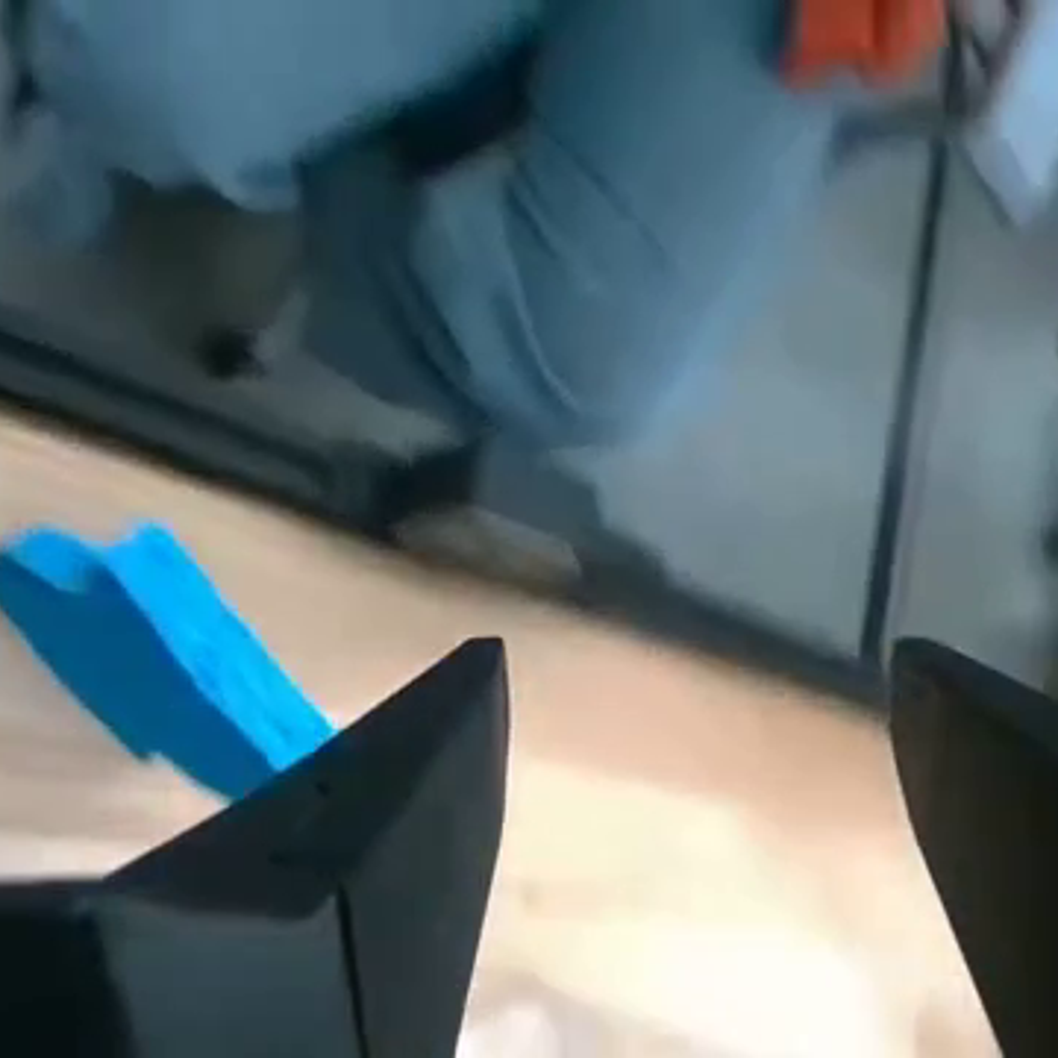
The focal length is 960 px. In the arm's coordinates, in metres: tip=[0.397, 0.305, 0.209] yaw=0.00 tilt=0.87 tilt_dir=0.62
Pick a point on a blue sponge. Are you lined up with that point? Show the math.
Blue sponge: at (121, 618)
Going straight down, the gripper lands at: (298, 660)
Gap right in the image ≈ -0.026 m
Gap up in the image ≈ 0.007 m
Image right, in the arm's axes = (cos(yaw), sin(yaw)) = (cos(0.00), sin(0.00)) = (1.000, 0.000)
Image up, in the arm's axes = (-sin(yaw), cos(yaw)) = (0.000, 1.000)
Move = gap right · image right + gap up · image up = -0.026 · (1.000, 0.000) + 0.007 · (0.000, 1.000) = (-0.026, 0.007) m
Target = tip + move = (0.397, 0.305) + (-0.026, 0.007) = (0.371, 0.312) m
Distance to move = √((-0.026)² + 0.007²) = 0.027 m
Lined up (within 0.02 m)? 0.027 ≥ 0.02, so no
